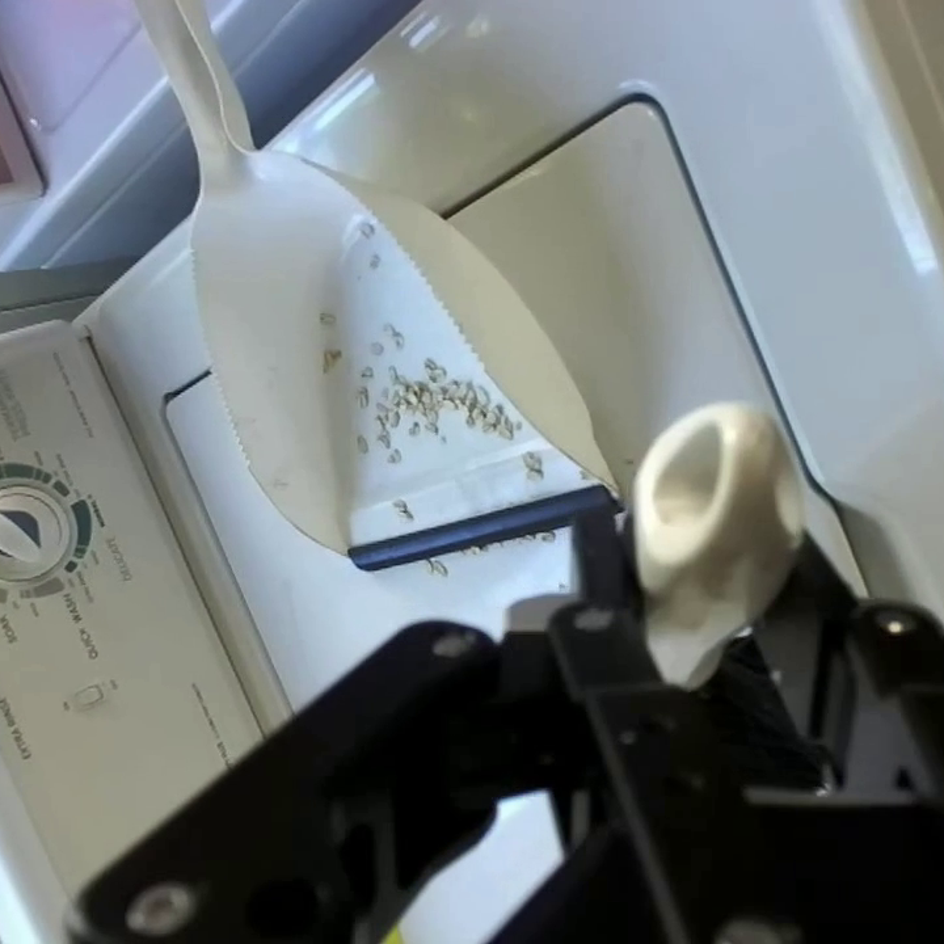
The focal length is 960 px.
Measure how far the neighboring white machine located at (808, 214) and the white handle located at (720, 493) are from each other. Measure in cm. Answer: 24 centimetres.
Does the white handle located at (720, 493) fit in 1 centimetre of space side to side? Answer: No.
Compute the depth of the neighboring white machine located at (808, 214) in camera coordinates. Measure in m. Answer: 0.35 metres.
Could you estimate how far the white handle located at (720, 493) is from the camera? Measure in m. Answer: 0.15 metres.
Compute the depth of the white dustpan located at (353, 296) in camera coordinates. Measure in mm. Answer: 518 millimetres.
